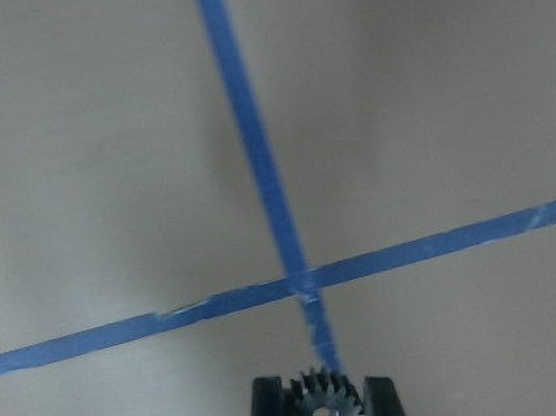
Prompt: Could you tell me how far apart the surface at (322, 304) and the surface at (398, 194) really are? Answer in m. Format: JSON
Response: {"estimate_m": 0.057}

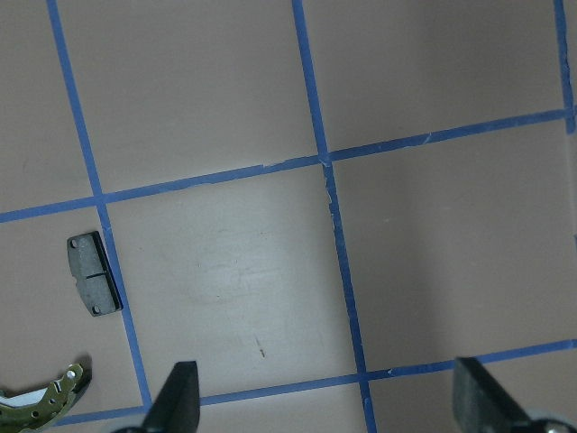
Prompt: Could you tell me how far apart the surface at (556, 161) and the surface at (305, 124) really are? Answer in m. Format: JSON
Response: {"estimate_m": 0.253}

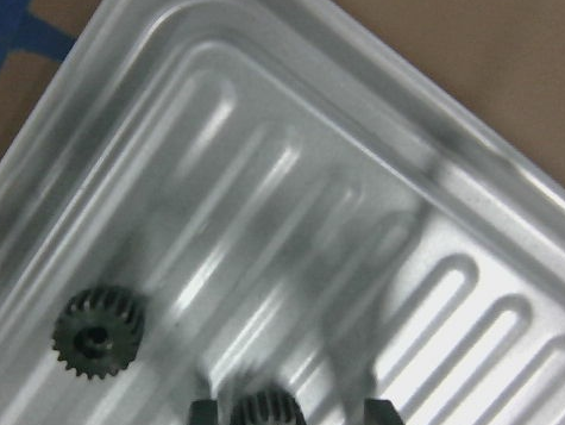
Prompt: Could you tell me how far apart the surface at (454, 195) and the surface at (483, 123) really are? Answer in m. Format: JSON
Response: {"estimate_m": 0.020}

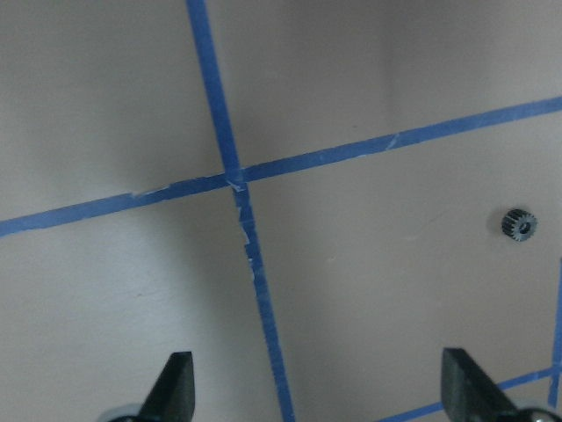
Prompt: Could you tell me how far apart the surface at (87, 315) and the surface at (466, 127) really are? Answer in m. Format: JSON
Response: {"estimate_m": 0.281}

